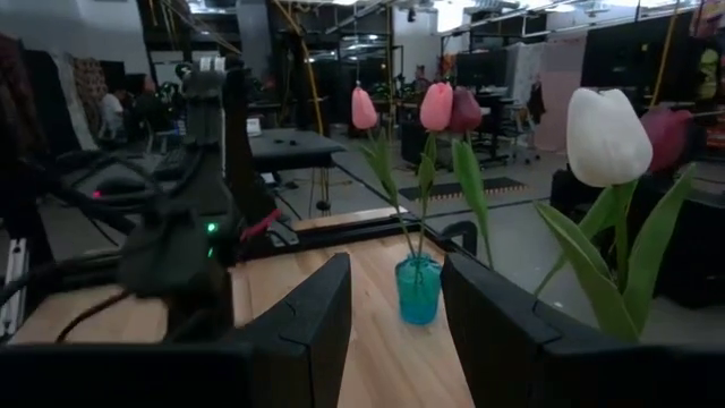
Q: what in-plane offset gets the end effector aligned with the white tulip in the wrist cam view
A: Right 9.5 centimeters, up 2.6 centimeters
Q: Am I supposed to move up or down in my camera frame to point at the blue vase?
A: Down
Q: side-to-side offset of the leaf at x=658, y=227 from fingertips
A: Right 11.8 centimeters
